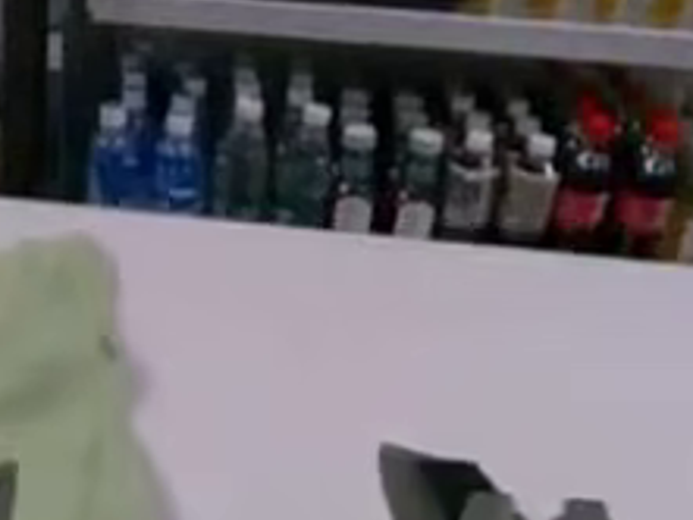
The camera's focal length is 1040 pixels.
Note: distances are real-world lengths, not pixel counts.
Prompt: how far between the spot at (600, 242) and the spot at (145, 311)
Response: 1.02 m.

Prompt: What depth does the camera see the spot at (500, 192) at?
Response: 1.34 m.

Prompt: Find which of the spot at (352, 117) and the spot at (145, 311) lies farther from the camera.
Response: The spot at (352, 117).

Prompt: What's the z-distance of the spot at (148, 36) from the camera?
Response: 1.42 m.

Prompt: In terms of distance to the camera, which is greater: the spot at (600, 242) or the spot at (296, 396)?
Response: The spot at (600, 242).

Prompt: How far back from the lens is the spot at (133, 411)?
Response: 0.37 m.

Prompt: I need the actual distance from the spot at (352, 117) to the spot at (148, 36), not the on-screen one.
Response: 0.33 m.

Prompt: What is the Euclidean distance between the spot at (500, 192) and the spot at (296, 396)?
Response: 0.98 m.

